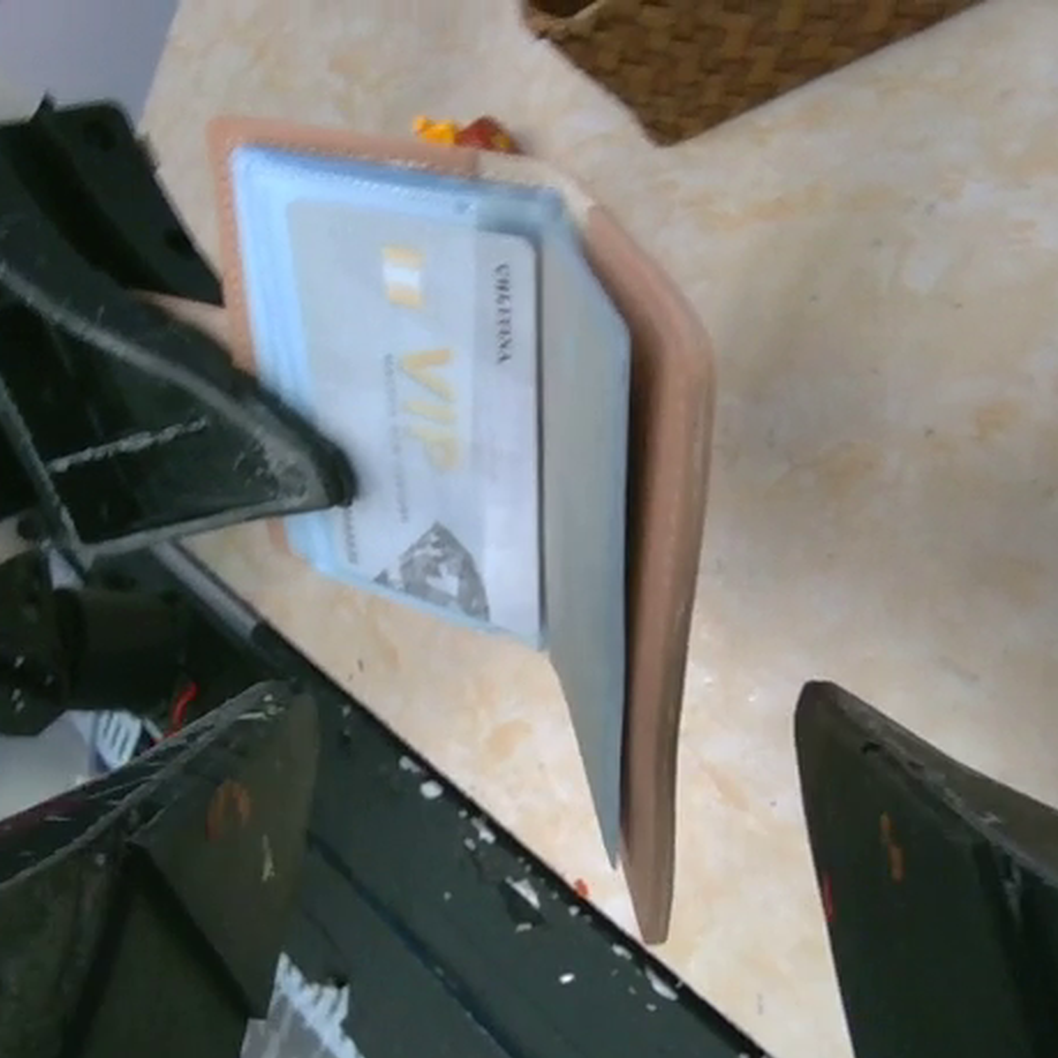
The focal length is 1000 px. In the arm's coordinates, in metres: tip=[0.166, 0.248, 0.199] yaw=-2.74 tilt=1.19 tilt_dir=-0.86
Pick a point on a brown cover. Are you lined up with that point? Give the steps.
Brown cover: at (671, 381)
Spot straight below the gripper: (941, 736)
Offset right in the picture ≈ 0.041 m (measured in the arm's xy plane; from this camera angle, the point appears left of the landing spot)
Offset up in the picture ≈ 0.030 m
Picture right, in the arm's axes = (cos(yaw), sin(yaw)) = (cos(-2.74), sin(-2.74)) = (-0.920, -0.391)
Picture up, in the arm's axes = (-sin(yaw), cos(yaw)) = (0.391, -0.920)
Move = offset right · picture right + offset up · picture up = 0.041 · (-0.920, -0.391) + 0.030 · (0.391, -0.920) = (-0.026, -0.044) m
New position = tip + move = (0.166, 0.248) + (-0.026, -0.044) = (0.140, 0.204) m
Length of the move = √((-0.026)² + (-0.044)²) = 0.051 m
Lined up (within 0.02 m)? 0.051 ≥ 0.02, so no
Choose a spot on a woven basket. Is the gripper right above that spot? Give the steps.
Woven basket: at (692, 58)
Spot straight below the gripper: (941, 736)
Offset right in the picture ≈ -0.049 m
Offset up in the picture ≈ 0.223 m
Picture right, in the arm's axes = (cos(yaw), sin(yaw)) = (cos(-2.74), sin(-2.74)) = (-0.920, -0.391)
Picture up, in the arm's axes = (-sin(yaw), cos(yaw)) = (0.391, -0.920)
Move = offset right · picture right + offset up · picture up = -0.049 · (-0.920, -0.391) + 0.223 · (0.391, -0.920) = (0.132, -0.186) m
New position = tip + move = (0.166, 0.248) + (0.132, -0.186) = (0.298, 0.062) m
Length of the move = √(0.132² + (-0.186)²) = 0.228 m
Lined up (within 0.02 m)? 0.228 ≥ 0.02, so no
